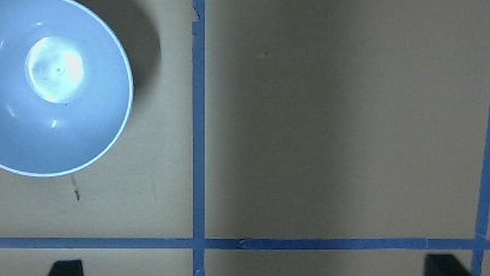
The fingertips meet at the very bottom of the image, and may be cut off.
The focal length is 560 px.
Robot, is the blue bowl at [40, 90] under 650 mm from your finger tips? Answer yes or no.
yes
